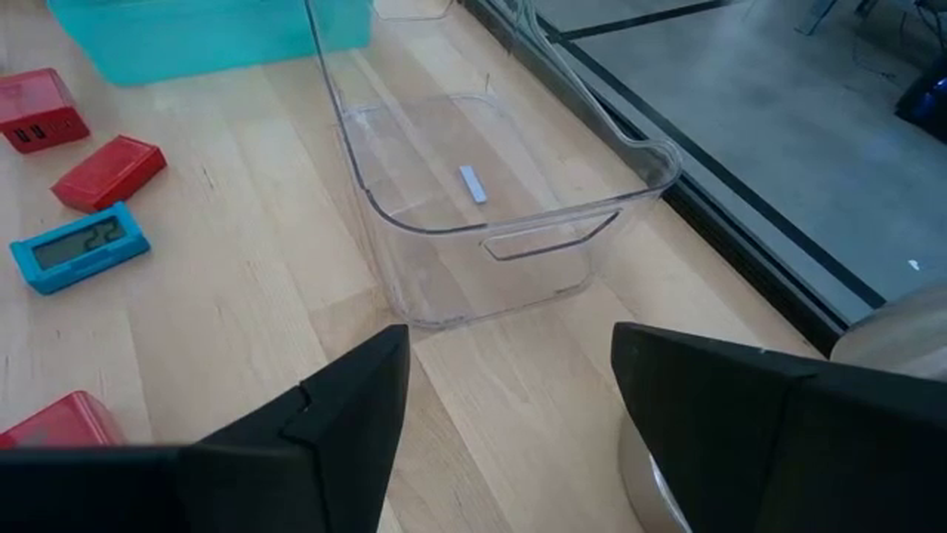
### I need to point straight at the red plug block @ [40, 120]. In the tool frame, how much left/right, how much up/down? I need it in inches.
Left: 12.6 inches and up: 1.2 inches

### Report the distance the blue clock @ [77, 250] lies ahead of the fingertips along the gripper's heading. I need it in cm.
18.0 centimetres

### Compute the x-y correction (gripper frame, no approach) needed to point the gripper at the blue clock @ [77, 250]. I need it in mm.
Left: 252 millimetres and down: 40 millimetres

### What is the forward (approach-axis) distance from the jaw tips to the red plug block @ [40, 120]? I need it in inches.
10.2 inches

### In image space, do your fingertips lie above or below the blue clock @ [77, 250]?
Below

